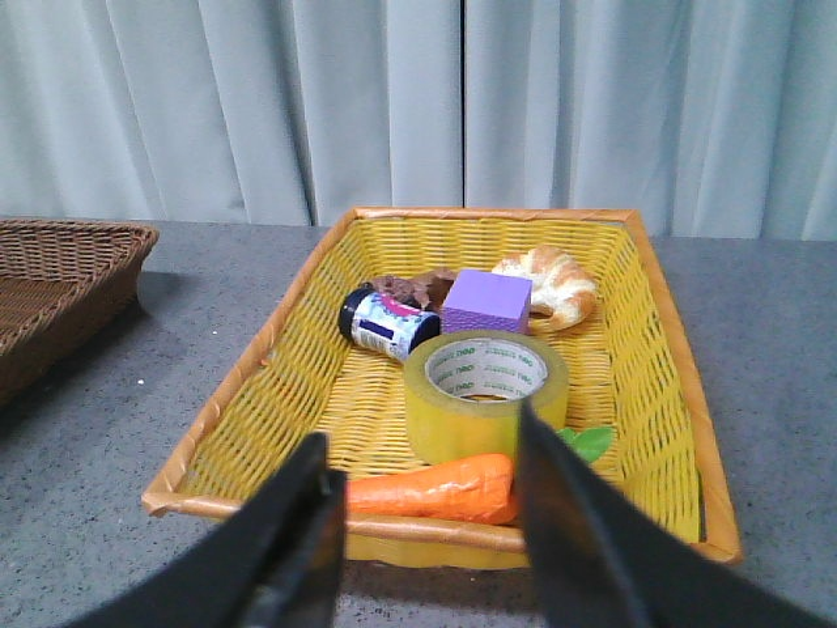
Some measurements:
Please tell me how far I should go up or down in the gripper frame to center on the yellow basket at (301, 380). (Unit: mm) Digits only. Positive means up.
-154
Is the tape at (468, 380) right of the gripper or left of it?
right
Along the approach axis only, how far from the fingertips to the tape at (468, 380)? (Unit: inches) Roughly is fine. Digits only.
13
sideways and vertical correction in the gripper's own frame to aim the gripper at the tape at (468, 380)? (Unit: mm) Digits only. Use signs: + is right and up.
[35, -156]
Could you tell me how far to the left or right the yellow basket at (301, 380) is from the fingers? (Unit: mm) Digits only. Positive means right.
-90
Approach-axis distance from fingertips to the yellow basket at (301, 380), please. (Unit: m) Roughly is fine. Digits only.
0.33
